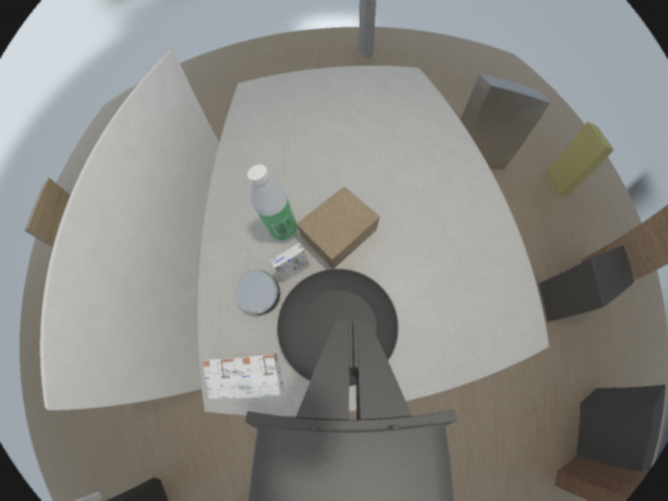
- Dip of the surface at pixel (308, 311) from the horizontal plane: 2°
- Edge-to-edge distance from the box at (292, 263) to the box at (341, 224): 2.5 cm
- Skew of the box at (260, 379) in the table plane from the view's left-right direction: 11°
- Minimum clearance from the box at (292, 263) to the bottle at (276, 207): 5.3 cm
